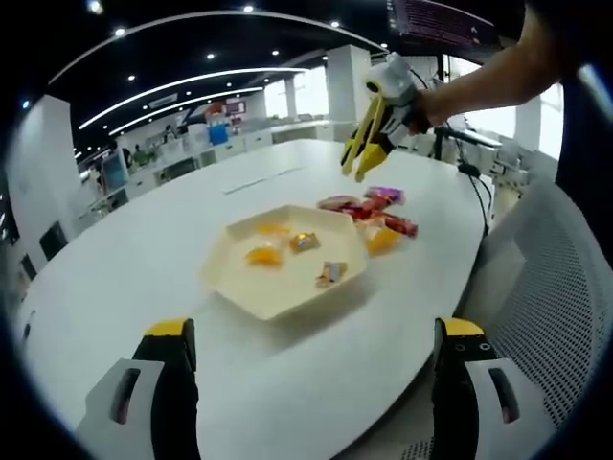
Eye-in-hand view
Which one is more distant from the lens: the point at column 178, row 222 or the point at column 331, row 308? Answer: I'd go with the point at column 178, row 222.
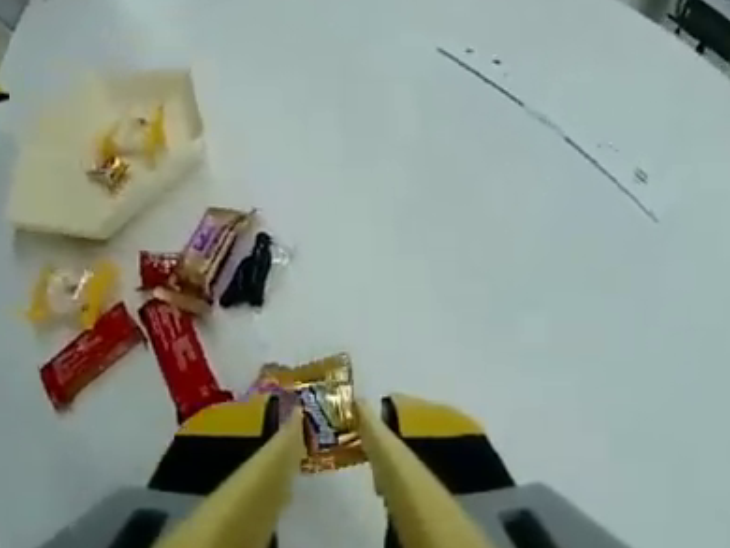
Which one is more distant from the lens: the point at column 210, row 270 or the point at column 83, row 34? Answer: I'd go with the point at column 83, row 34.
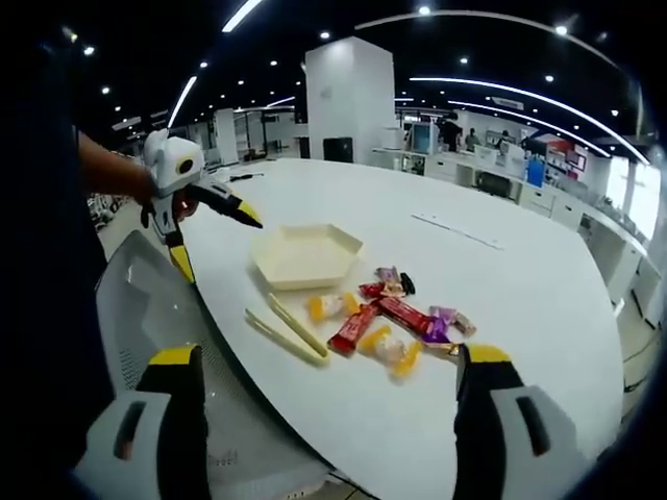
Which one is more distant from the lens: the point at column 359, row 72 or the point at column 216, row 120? Answer: I'd go with the point at column 216, row 120.
